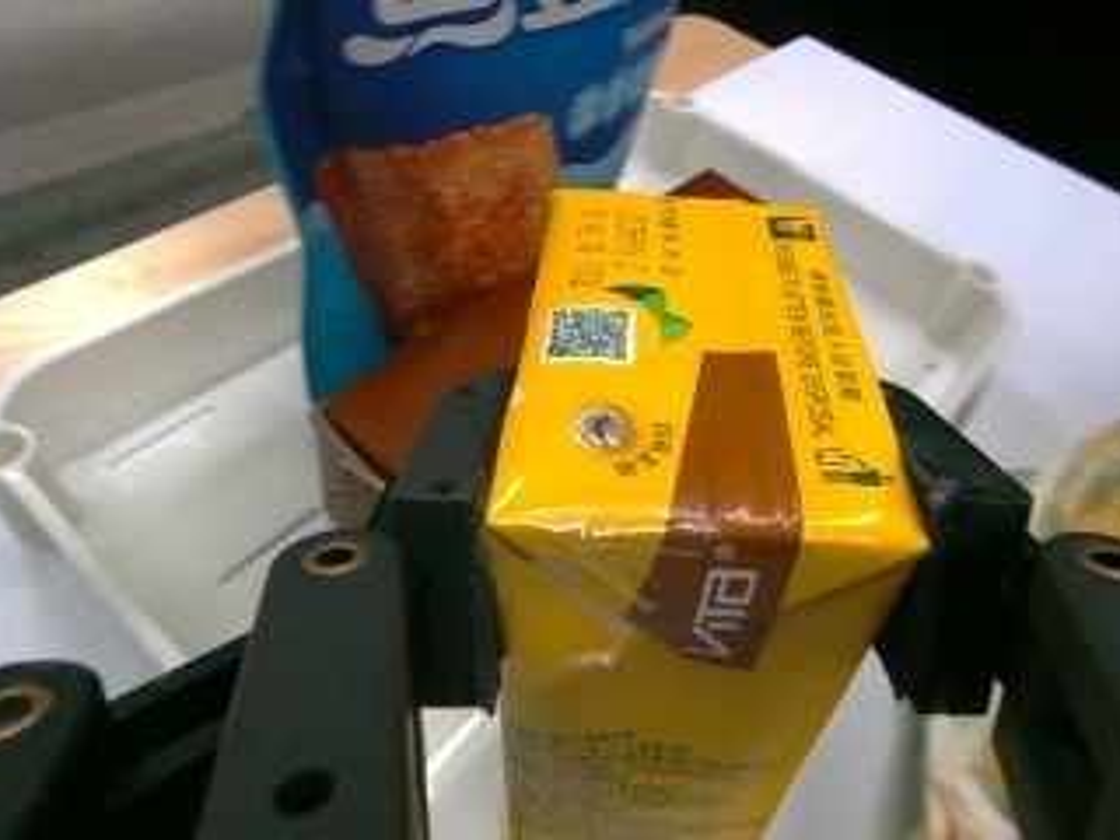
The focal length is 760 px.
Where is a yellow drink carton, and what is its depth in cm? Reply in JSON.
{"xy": [705, 533], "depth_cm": 7.1}
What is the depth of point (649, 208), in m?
0.106
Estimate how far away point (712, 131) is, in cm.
36.5
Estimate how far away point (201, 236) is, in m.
0.331
